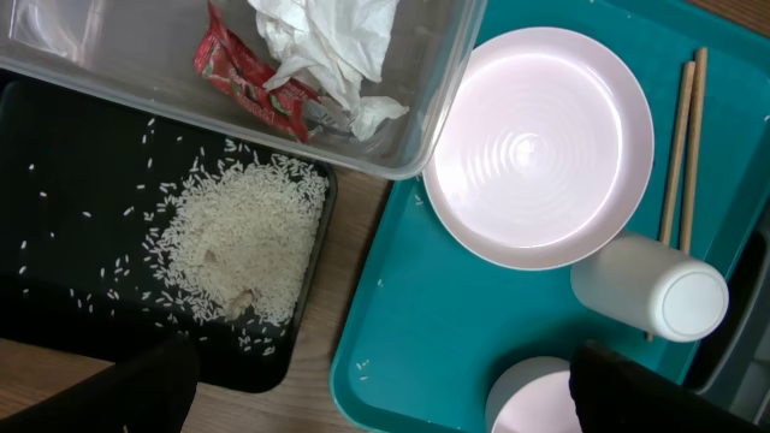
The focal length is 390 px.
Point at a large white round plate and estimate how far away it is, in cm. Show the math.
Pixel: (538, 168)
Opposite edges: (500, 265), (591, 39)
Apparent size = sqrt((591 - 500)**2 + (265 - 39)**2) = 244 px
Physical size ~ 19.0 cm
Distance = focal length * physical size / apparent size = 390 * 19.0 / 244 = 30.4 cm
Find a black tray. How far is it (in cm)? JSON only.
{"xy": [70, 132], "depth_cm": 29.2}
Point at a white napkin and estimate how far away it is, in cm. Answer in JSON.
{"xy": [327, 35], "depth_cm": 24.8}
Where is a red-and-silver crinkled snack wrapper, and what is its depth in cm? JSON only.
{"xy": [229, 65], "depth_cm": 24.8}
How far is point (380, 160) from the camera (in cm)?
29.4
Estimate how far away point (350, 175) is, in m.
0.316
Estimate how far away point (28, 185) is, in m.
0.295
